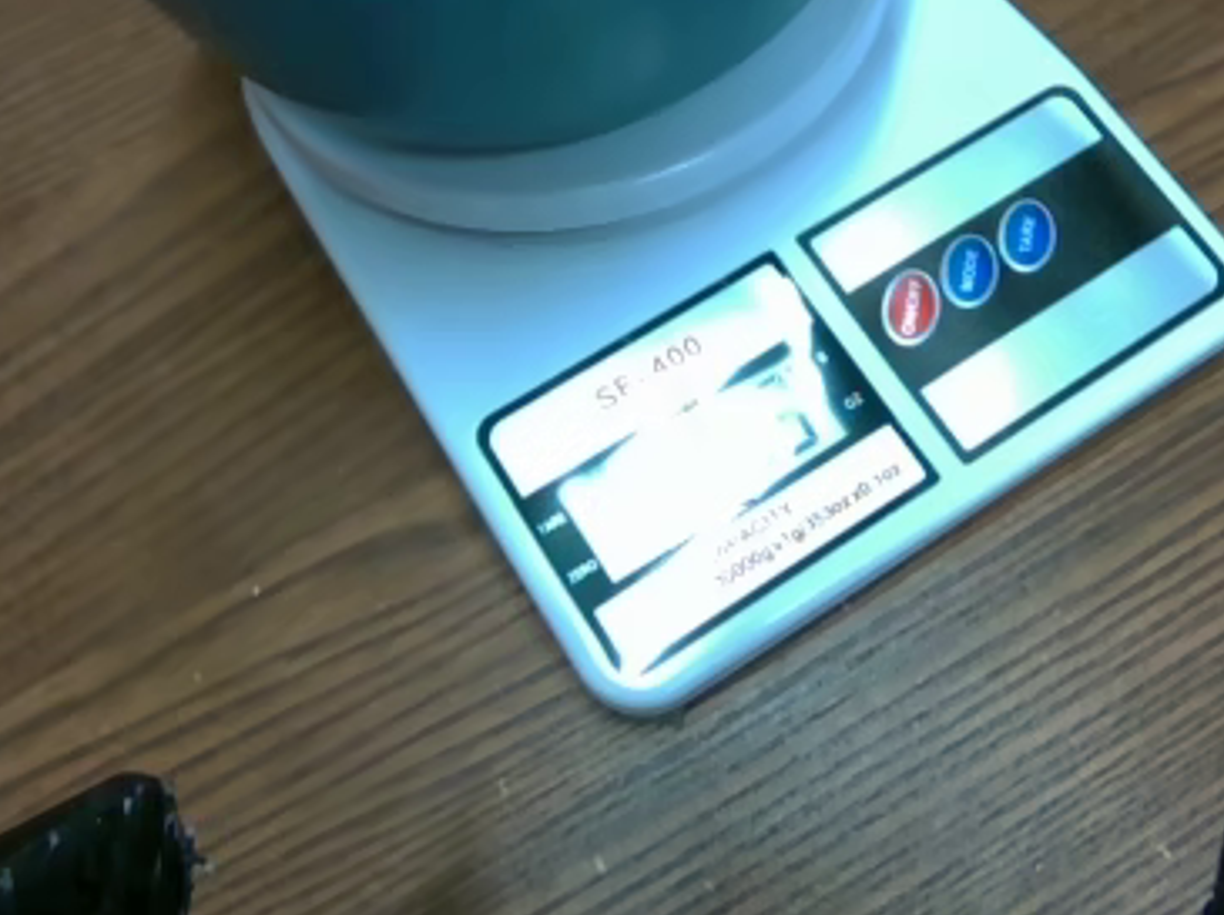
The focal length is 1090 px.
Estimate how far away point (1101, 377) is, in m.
0.21
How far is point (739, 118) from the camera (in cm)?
20.8
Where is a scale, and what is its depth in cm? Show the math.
Pixel: (769, 316)
Edges: (427, 418), (1047, 43)
Apparent size = sqrt((1047 - 427)^2 + (418 - 43)^2) = 725 px
Real size ≈ 15.0 cm
Depth = focal length * real size / apparent size = 1090 * 15.0 / 725 = 22.6 cm
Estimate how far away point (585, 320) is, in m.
0.21
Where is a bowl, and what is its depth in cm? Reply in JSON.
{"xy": [508, 45], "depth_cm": 15.9}
